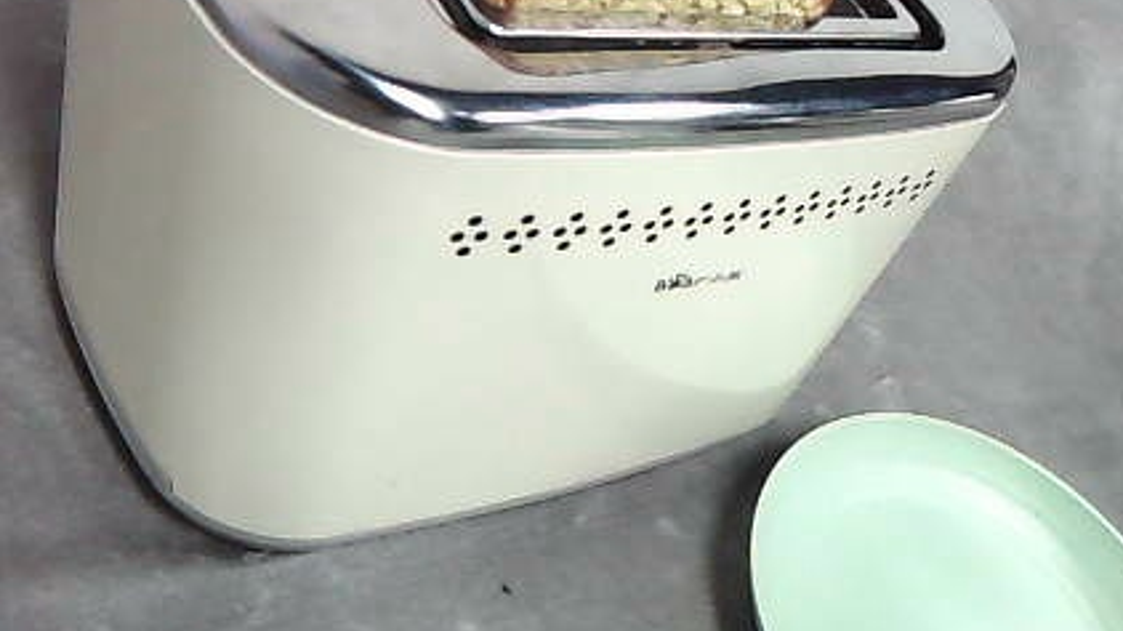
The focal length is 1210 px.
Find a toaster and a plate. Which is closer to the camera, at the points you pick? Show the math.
Toaster: pixel (411, 259), depth ≈ 27.2 cm
Plate: pixel (948, 592), depth ≈ 48.6 cm
Compare the depths: 27.2 < 48.6
Answer: toaster
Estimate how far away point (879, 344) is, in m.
0.575
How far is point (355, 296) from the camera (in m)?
0.279
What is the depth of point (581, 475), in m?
0.411
